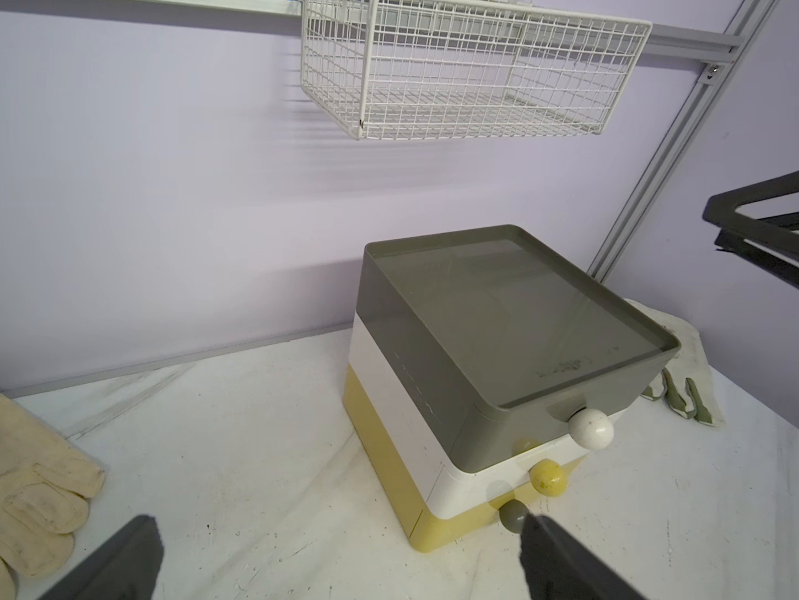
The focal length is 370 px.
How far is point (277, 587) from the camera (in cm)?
33.9
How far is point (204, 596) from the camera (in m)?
0.328
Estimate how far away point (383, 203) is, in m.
0.529
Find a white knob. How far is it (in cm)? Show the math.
Pixel: (590, 428)
Endpoints: (574, 440), (608, 418)
Size in the image = √((608 − 574)² + (440 − 418)²) = 40 px
Actual size ≈ 2.8 cm
Depth = focal length × actual size ÷ size in the image = 370 × 2.8 ÷ 40 = 25.9 cm
